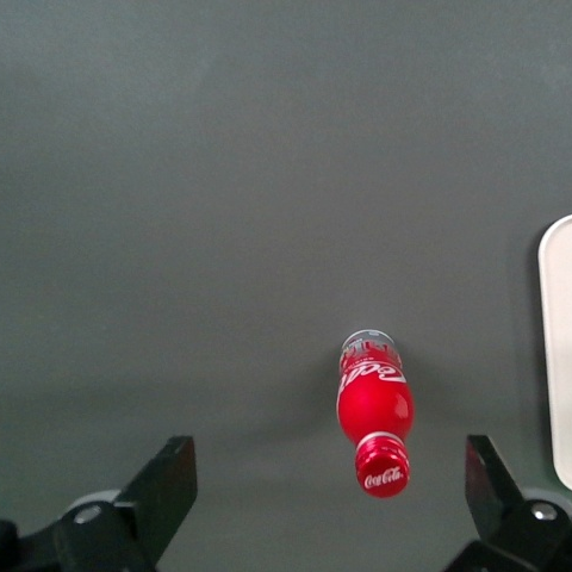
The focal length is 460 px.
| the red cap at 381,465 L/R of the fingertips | right |
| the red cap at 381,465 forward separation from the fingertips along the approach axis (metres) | 0.064 |
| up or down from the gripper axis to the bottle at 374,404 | down |
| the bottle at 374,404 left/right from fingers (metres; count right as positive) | 0.021 |
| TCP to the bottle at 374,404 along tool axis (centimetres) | 10.8 |
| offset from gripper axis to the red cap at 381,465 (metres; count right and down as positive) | [0.023, 0.043] |
